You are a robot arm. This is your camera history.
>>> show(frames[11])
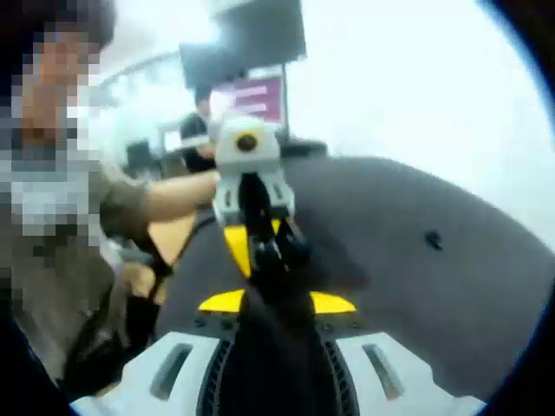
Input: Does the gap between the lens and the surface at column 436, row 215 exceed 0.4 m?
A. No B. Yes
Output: A.
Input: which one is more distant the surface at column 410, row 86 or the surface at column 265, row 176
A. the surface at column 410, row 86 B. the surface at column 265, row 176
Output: A.
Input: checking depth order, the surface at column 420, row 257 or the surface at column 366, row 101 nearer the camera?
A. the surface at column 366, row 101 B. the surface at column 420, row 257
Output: B.
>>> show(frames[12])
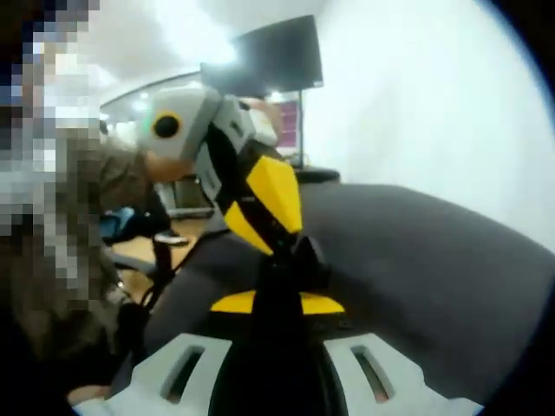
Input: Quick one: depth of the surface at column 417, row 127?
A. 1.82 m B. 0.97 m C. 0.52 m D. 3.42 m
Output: C.
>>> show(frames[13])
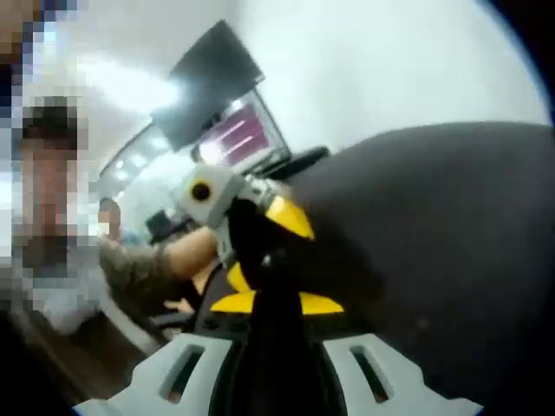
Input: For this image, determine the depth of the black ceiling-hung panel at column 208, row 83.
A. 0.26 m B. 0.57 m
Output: B.
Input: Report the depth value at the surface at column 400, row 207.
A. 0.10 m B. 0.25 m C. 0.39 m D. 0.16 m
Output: D.
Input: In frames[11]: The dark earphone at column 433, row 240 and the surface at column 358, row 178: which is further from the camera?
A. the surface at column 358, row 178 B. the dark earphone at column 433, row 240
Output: A.
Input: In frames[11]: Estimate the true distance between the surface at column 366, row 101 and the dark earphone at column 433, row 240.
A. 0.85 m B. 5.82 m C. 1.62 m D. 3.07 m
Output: A.
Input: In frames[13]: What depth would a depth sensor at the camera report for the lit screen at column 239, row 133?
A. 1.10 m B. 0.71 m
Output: B.
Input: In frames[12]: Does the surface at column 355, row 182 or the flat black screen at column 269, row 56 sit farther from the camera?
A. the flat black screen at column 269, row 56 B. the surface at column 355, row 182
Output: B.
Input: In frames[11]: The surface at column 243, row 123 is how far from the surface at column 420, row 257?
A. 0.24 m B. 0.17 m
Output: A.
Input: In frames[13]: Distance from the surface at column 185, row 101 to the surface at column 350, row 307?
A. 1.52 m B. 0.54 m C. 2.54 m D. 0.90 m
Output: D.
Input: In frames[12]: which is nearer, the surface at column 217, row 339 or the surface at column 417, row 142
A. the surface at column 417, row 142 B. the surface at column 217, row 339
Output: B.
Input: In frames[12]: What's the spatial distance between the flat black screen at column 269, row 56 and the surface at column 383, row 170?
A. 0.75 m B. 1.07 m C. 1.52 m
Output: A.
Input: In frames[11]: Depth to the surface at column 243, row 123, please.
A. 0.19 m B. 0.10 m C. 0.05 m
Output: A.
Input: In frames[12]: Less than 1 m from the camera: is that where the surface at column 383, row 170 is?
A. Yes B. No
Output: A.
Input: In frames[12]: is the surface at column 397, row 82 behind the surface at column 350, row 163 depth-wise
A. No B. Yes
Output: A.
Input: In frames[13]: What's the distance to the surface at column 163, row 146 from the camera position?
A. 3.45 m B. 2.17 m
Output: B.
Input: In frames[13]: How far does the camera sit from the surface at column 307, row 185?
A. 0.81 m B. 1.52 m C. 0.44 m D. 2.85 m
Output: C.
